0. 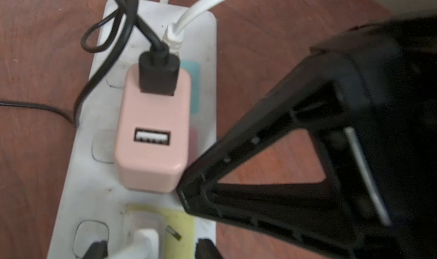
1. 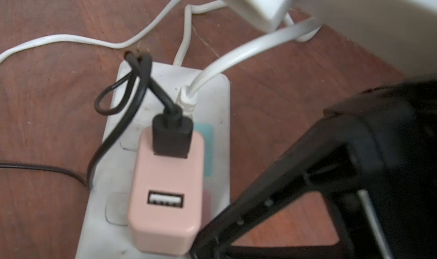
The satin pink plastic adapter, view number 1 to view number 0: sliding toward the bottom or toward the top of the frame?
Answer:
toward the top
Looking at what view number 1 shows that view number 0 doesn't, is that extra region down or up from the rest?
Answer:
up
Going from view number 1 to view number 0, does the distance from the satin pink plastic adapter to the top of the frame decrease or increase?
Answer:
decrease
